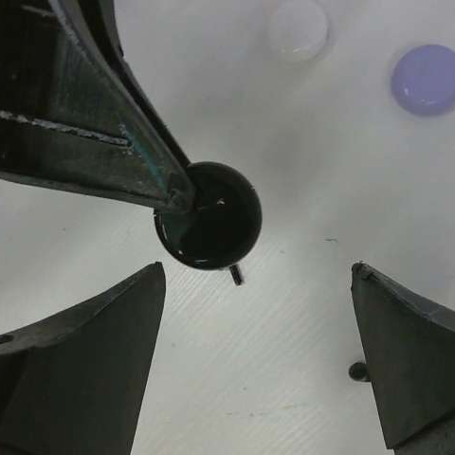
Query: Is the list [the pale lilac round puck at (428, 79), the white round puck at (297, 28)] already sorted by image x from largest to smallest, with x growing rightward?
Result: yes
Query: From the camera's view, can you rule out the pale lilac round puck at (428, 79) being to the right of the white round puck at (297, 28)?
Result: no
